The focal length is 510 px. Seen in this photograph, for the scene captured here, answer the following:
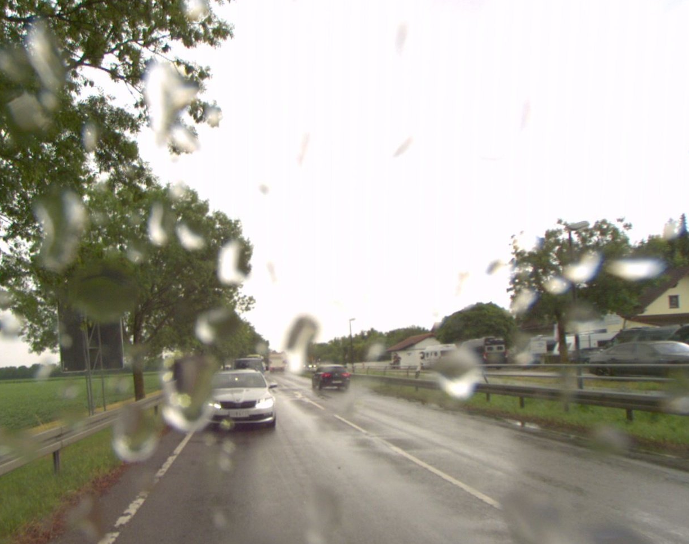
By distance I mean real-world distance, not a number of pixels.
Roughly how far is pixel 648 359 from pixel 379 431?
539 inches

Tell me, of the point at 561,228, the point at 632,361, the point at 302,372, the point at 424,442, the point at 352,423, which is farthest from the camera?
the point at 302,372

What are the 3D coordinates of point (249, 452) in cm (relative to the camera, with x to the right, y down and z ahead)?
(-178, 333, 901)

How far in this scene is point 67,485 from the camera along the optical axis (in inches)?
229

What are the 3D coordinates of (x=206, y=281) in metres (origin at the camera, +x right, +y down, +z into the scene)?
(-7.33, 0.41, 26.30)

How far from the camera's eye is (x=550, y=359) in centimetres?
4298

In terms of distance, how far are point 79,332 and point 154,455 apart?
17.2 feet

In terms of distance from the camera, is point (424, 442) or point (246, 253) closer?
point (424, 442)

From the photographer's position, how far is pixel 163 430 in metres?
11.4

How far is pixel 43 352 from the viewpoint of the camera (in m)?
23.6

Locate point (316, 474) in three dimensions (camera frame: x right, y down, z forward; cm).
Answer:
(-43, 298, 731)

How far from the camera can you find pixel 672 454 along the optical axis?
8.93m

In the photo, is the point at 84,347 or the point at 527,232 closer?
the point at 84,347

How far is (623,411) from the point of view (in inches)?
426

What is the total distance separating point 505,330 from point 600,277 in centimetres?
2375

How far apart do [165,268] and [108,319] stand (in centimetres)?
1216

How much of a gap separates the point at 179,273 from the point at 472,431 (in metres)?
19.5

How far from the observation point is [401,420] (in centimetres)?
1399

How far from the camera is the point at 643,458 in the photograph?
936cm

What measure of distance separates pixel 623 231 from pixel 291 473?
1445 inches

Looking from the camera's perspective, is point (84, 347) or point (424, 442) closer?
point (424, 442)

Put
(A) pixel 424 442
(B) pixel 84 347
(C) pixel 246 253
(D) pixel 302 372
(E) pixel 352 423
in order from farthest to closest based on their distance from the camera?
(D) pixel 302 372 > (C) pixel 246 253 > (B) pixel 84 347 > (E) pixel 352 423 > (A) pixel 424 442

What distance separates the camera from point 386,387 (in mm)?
26243
